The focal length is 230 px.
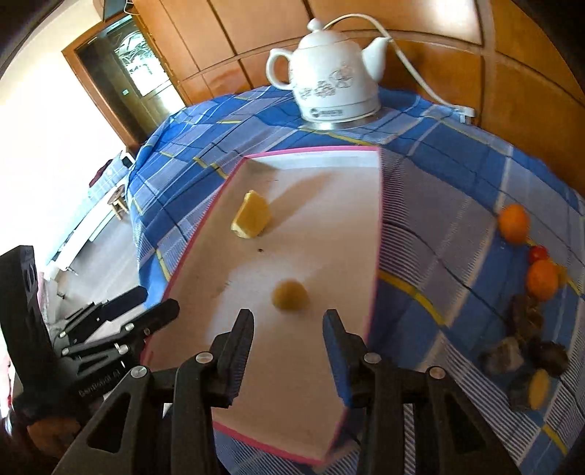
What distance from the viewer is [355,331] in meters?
0.155

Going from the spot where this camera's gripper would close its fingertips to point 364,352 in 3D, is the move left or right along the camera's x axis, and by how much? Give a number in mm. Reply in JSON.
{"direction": "right", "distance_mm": 30}

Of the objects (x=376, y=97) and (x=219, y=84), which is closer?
(x=376, y=97)

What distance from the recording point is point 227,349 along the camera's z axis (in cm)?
8.3

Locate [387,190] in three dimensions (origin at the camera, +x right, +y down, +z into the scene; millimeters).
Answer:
(105, -69, 215)

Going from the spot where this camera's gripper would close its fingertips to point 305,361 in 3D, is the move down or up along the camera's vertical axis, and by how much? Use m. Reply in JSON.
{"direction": "down", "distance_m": 0.043}

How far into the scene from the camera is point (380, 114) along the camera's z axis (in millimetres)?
314

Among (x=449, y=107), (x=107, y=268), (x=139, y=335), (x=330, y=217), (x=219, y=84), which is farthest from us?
(x=107, y=268)

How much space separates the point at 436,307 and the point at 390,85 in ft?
1.523

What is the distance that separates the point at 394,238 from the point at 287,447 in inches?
7.33

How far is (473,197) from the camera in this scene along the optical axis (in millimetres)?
183

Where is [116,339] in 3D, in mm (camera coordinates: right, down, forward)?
(-111, 54, 106)

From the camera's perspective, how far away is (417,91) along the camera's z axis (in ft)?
1.008

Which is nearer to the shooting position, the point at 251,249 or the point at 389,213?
the point at 389,213

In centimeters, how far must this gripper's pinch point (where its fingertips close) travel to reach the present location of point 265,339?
5.9

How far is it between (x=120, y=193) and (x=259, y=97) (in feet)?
5.350

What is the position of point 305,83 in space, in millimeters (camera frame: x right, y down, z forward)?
(28, -266, 272)

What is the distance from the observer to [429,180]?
21.0 centimetres

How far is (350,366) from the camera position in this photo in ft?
0.242

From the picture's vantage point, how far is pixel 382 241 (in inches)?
7.24

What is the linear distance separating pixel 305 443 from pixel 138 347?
13.2 cm

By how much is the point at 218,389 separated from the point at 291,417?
4.20 inches

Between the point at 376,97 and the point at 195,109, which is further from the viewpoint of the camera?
the point at 195,109

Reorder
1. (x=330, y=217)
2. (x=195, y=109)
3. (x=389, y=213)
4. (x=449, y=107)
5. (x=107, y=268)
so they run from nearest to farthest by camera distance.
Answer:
(x=389, y=213) → (x=330, y=217) → (x=449, y=107) → (x=195, y=109) → (x=107, y=268)

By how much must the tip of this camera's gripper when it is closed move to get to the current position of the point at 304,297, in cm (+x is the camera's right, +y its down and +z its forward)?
(1.3, -0.2, 5.4)

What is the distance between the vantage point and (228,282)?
0.716 ft

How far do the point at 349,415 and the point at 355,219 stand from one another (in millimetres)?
172
